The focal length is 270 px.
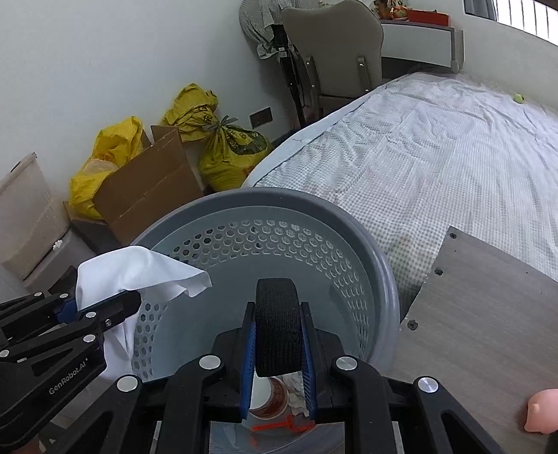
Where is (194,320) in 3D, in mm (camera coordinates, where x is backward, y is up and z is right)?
(-331, -124, -115)

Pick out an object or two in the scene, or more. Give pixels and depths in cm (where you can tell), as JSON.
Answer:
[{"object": "grey wood-grain bench", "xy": [513, 324]}, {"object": "bed", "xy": [470, 164], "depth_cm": 43.5}, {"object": "pink rubber pig", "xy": [550, 408]}, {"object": "black band", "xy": [277, 324]}]

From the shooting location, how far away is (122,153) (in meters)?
0.760

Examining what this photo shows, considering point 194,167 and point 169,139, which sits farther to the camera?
point 194,167

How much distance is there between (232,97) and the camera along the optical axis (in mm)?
1317

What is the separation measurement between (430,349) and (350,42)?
1.127m

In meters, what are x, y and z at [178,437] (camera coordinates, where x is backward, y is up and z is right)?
(-0.042, -0.046, -0.023)

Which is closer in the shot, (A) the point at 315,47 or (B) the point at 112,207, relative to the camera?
(B) the point at 112,207

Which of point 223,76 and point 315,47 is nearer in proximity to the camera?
point 315,47

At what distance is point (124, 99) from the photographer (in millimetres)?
904

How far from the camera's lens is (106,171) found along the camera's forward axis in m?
0.713

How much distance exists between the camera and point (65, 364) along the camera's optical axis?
7.5 centimetres

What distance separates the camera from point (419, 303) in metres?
0.179

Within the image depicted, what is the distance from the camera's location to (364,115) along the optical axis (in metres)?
0.651

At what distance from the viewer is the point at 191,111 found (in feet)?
3.502

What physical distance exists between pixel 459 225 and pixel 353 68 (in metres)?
0.931

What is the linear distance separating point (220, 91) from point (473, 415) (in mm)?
1478

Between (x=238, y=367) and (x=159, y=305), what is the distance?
0.819 ft
